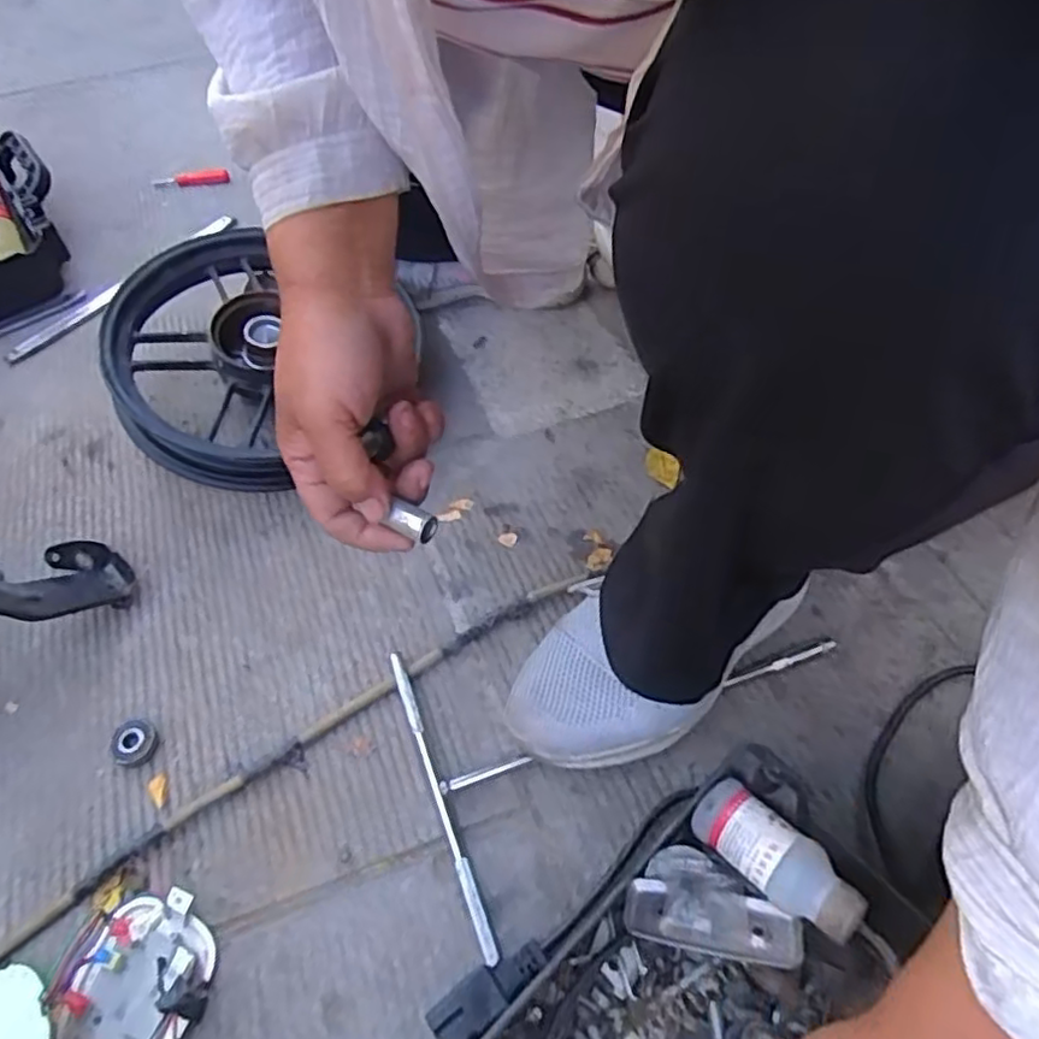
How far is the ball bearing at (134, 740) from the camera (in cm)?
48.5
